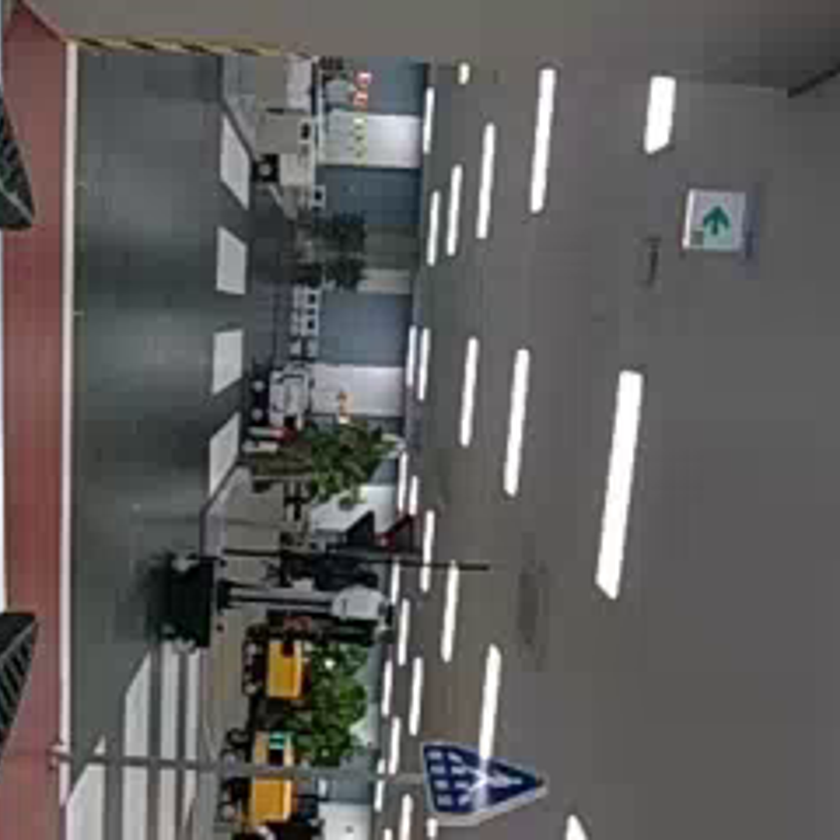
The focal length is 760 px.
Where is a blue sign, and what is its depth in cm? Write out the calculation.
Location: (477, 789)
Edges: (425, 784), (544, 784)
Size in pixels = 544 − 425 = 119 px
Actual size ≈ 48.2 cm
Depth = focal length × actual size / size in pixels = 760 × 48.2 / 119 = 307.8 cm
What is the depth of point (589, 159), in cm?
510.0
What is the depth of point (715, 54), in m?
2.470
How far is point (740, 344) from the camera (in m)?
3.042
